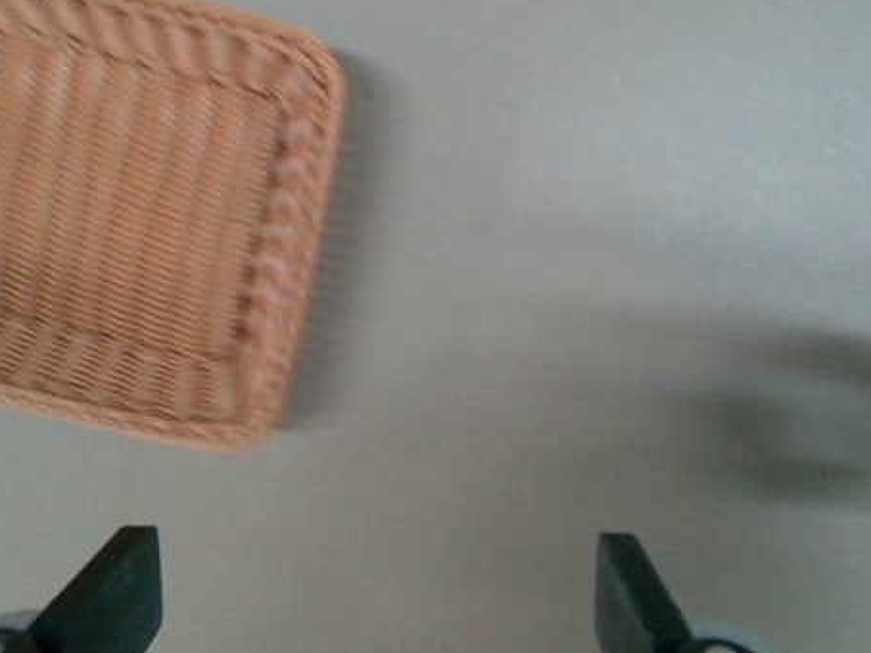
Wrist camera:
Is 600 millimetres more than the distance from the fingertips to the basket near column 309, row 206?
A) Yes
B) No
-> A) Yes
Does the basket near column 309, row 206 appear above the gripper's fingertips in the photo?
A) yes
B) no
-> A) yes
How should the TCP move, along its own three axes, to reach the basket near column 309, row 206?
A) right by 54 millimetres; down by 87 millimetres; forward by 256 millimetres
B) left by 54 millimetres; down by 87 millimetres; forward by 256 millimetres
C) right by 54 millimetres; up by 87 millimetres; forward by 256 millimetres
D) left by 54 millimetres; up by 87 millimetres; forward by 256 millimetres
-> D) left by 54 millimetres; up by 87 millimetres; forward by 256 millimetres
